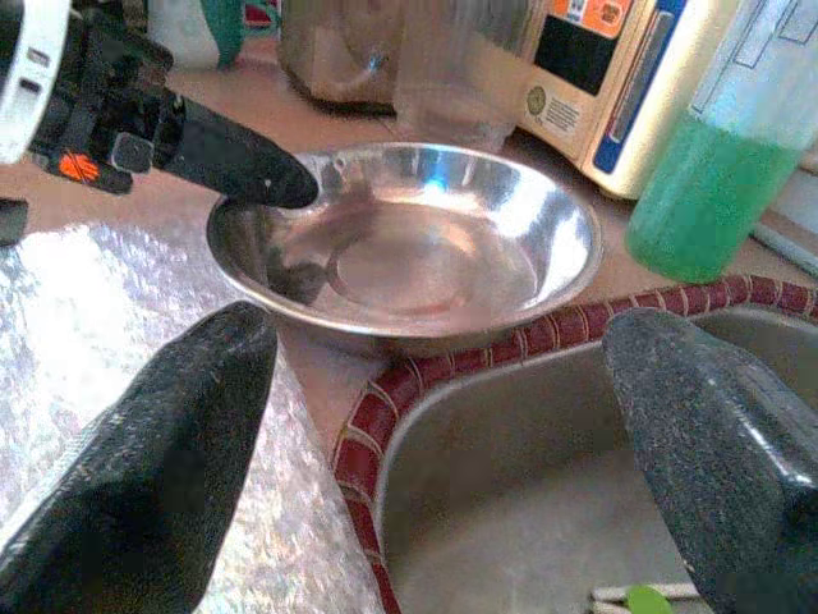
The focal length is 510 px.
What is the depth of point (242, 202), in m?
0.226
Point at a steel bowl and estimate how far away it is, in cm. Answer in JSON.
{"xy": [430, 248], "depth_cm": 26.5}
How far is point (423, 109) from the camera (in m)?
0.385
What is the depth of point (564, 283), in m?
0.211
